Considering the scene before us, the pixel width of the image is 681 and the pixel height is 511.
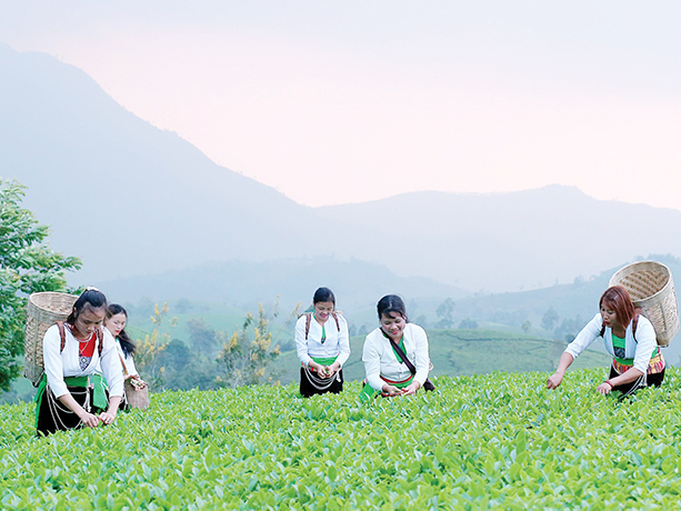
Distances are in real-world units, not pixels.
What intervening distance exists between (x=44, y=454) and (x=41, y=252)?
15308mm

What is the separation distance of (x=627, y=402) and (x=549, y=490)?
2933mm

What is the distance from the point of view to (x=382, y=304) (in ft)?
21.2

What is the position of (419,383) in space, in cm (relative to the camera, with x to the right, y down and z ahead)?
(81, 132, 667)

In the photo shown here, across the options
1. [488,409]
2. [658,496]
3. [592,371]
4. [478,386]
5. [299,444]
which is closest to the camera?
[658,496]

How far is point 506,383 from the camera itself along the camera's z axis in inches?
343

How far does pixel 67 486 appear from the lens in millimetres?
4196

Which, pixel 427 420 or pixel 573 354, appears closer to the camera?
pixel 427 420

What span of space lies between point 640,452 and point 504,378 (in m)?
7.01

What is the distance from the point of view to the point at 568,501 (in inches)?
131

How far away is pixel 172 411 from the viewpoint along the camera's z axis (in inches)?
328

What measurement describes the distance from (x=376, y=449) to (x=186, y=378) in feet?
164

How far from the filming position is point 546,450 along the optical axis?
14.0 ft

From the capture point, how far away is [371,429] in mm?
5318

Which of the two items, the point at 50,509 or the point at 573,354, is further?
the point at 573,354

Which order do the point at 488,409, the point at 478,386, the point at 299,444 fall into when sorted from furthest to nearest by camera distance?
the point at 478,386
the point at 488,409
the point at 299,444

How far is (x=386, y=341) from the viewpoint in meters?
6.62

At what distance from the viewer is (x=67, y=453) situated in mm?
4953

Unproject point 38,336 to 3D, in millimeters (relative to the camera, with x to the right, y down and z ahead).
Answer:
(-3541, 945, 7496)

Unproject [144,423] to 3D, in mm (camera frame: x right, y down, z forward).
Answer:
(-1958, 1686, 6435)

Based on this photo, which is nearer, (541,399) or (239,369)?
(541,399)

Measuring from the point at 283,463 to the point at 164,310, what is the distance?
974 inches

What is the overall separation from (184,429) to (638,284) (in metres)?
5.72
